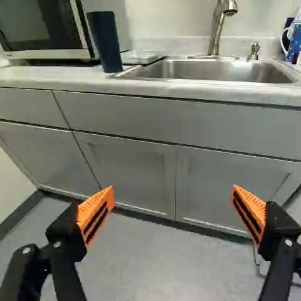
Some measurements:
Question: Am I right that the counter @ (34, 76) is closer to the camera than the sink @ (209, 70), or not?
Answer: yes

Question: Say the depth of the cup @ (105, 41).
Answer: Somewhere near 529 mm.

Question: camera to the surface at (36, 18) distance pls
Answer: It's about 647 mm away.

